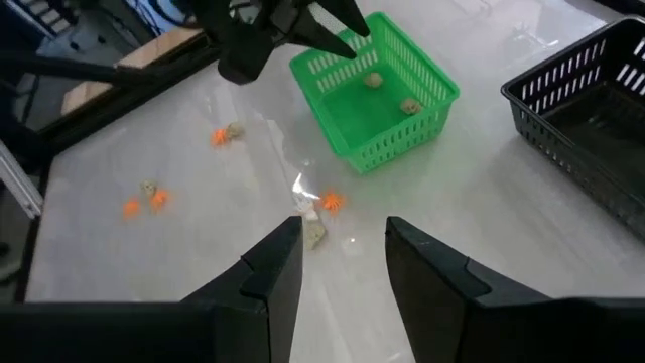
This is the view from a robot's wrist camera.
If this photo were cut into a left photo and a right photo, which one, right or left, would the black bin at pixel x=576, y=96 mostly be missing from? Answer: left
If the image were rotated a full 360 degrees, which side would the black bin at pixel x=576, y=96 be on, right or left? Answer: right
